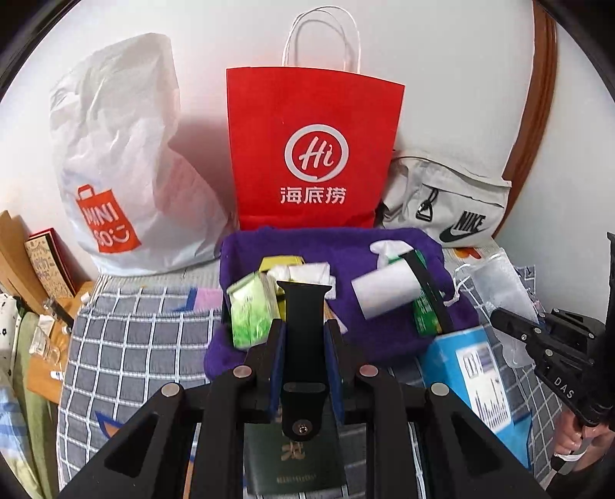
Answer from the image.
Point <208, 79> sits 26 cm from the camera.
Point <384, 314> sits 30 cm from the camera.
Point <304, 298> sits 13 cm from the camera.
Point <451, 216> sits 37 cm from the camera.
Point <124, 243> sits 23 cm from the camera.
Point <423, 132> sits 39 cm from the camera.
Point <266, 223> appears at a camera distance of 36 cm.
